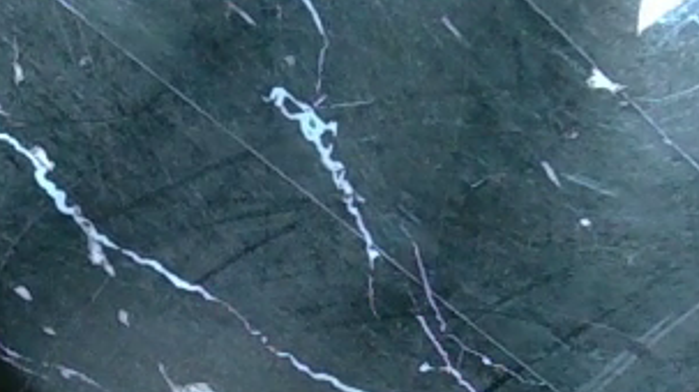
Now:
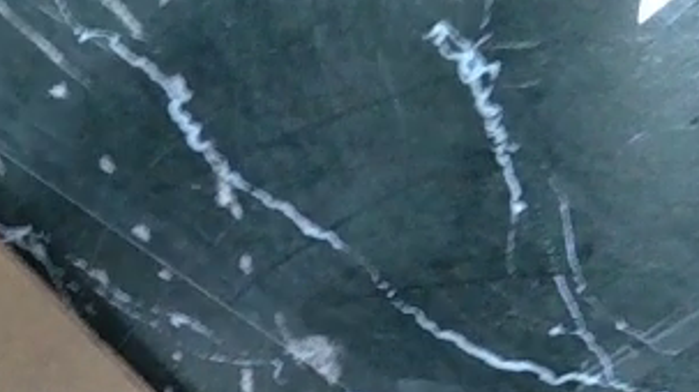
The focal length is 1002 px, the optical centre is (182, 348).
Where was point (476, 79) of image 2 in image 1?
[319, 136]
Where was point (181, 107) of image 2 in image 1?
[46, 174]
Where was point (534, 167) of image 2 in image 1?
[383, 215]
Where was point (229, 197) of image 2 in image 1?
[101, 255]
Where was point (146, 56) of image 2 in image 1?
[8, 130]
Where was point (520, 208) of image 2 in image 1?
[375, 255]
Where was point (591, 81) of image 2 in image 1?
[427, 134]
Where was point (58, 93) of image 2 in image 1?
out of view
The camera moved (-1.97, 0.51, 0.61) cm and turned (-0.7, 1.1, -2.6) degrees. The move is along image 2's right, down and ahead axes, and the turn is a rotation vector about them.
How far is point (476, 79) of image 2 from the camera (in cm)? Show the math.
Same point in image 1: (319, 136)
Lens distortion: small
Without the rotation = (319, 136) rotated by (0.7, -1.1, 2.6) degrees = (310, 130)
Shift in x = 310 - 476 = -166 px
Pixels from centre = 310 - 182 = 128 px
Depth = (focal length · move right - pixels from centre · move ahead) / shift = (1002 · (-1.97) - 128 · 0.61) / (-166) = (-1973.94 - 78.08) / (-166) = -2052.02 / (-166) = 12.4 cm
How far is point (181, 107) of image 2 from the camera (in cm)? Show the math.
Same point in image 1: (46, 174)
Lens distortion: small
Without the rotation = (46, 174) rotated by (0.7, -1.1, 2.6) degrees = (34, 154)
Shift in x = 34 - 181 = -147 px
Pixels from centre = 34 - 182 = -148 px
Depth = (focal length · move right - pixels from centre · move ahead) / shift = (1002 · (-1.97) - (-148) · 0.61) / (-147) = (-1973.94 - (-90.28)) / (-147) = -1883.66 / (-147) = 12.8 cm
